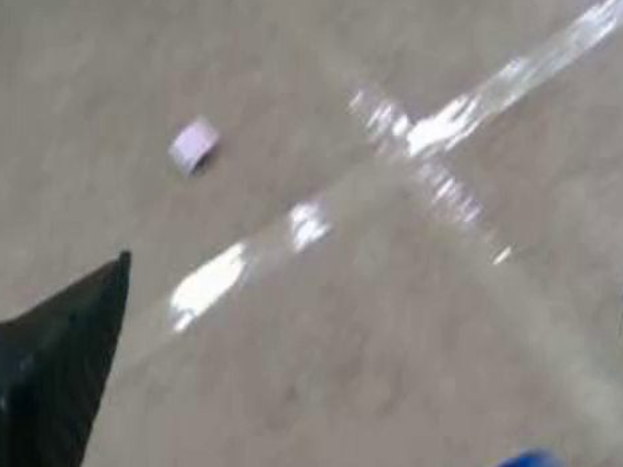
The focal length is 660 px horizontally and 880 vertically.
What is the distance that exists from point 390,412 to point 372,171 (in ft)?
0.772

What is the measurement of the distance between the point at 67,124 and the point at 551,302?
59.7cm

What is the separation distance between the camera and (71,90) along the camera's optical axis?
87.1cm

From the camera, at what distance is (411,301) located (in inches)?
25.91

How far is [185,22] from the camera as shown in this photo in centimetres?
92.4

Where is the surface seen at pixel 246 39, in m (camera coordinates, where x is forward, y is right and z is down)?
(0.892, -0.086, -0.192)

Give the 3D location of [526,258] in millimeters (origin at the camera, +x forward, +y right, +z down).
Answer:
(673, 223, 20)

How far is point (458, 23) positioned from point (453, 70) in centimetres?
7.2

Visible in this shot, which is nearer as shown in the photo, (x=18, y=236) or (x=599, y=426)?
(x=599, y=426)

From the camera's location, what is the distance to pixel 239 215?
0.737 m

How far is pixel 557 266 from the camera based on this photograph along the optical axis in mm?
664

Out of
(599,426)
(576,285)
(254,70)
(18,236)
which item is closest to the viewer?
(599,426)

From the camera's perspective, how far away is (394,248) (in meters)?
0.694

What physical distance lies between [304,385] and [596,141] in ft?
1.320

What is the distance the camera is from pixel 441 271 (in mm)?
674

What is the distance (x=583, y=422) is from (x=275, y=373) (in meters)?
0.284

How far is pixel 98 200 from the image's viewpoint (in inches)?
30.24

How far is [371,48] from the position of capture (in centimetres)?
86.1

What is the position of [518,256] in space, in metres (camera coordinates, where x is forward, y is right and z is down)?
(0.674, 0.215, 0.019)

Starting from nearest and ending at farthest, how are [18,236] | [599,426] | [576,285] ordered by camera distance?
[599,426] < [576,285] < [18,236]

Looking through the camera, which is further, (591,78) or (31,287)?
(591,78)

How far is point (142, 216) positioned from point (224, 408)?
219 mm

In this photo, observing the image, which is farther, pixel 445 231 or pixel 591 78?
pixel 591 78
